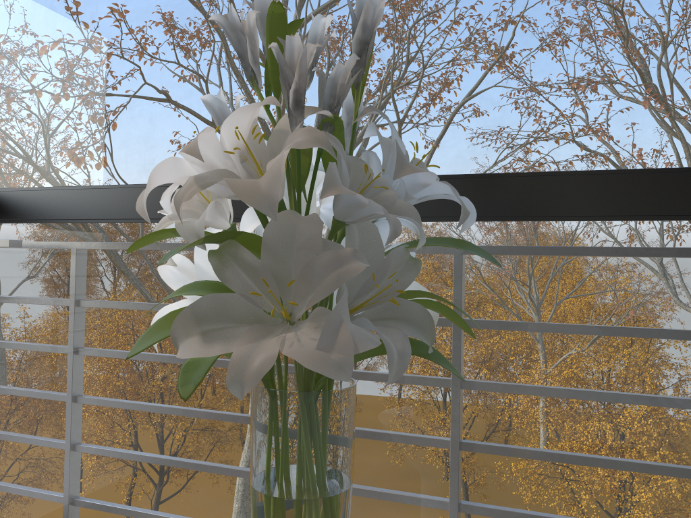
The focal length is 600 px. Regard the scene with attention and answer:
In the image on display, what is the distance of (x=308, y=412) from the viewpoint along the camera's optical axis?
73 cm

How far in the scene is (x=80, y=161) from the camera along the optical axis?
10.1 meters

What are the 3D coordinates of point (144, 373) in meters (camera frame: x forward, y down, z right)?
(36.49, 7.38, -12.24)

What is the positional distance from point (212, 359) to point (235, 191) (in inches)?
8.0

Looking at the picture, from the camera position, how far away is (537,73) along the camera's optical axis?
302cm

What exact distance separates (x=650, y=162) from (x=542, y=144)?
1.61 ft

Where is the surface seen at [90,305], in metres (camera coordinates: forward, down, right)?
(5.77, 0.51, -2.46)

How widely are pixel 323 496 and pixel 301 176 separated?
0.40 meters

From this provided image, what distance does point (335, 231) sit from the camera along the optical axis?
0.72m

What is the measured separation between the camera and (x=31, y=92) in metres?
10.3

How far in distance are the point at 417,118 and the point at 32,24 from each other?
2.60 meters

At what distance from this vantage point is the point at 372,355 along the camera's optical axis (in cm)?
74

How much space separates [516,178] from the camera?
115 centimetres

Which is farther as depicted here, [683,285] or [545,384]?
[545,384]

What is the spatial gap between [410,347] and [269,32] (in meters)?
0.42

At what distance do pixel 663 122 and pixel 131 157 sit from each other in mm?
10691

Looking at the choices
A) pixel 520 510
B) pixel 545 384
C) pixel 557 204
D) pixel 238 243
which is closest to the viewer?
pixel 238 243

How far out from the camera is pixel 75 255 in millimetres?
6017

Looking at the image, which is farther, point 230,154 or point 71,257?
point 71,257

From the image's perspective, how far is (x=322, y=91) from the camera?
0.76 meters

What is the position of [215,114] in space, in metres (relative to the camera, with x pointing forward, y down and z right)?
(0.87, -0.20, -0.19)

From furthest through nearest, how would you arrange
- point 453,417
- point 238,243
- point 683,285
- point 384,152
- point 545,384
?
point 545,384
point 683,285
point 453,417
point 384,152
point 238,243

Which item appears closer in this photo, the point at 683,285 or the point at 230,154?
the point at 230,154
